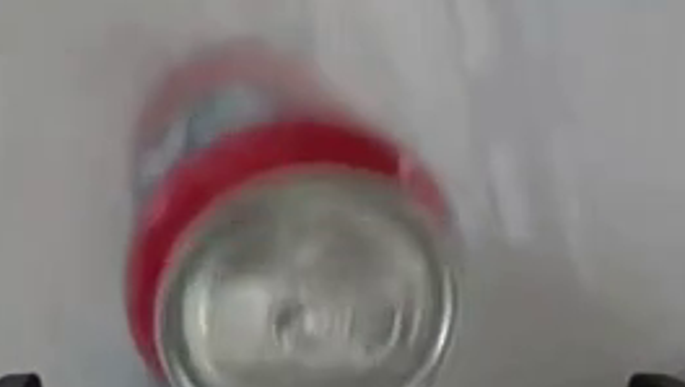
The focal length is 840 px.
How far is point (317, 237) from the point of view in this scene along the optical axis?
0.479 feet

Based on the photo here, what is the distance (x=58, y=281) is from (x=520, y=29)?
0.534ft

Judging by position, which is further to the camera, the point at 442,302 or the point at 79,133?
the point at 79,133

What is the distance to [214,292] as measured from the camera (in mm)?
145

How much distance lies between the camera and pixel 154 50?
0.244m

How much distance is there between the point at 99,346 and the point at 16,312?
2.9 cm

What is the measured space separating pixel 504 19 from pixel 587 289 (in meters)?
0.100

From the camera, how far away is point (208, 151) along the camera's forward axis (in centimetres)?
15.0

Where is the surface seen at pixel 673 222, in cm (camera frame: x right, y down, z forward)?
(11.3, 1.1, 30.0)

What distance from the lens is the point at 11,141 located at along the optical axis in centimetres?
24.2

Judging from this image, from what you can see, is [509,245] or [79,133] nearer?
[79,133]

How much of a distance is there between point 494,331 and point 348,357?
15.4 centimetres

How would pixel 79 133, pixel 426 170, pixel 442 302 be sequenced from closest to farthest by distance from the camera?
pixel 442 302, pixel 79 133, pixel 426 170

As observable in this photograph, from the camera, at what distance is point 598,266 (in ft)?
0.980

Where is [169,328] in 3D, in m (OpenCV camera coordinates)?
(-0.031, 0.024, 0.145)

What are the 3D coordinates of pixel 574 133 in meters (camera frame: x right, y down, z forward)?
(0.074, -0.018, 0.281)

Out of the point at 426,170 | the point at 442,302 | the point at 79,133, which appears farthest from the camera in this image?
the point at 426,170

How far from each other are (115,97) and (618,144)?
0.531ft

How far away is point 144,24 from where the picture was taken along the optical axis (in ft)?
0.792

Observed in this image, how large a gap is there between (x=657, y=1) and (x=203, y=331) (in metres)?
0.194

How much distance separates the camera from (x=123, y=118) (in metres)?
0.248

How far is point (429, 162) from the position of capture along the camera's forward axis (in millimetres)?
273
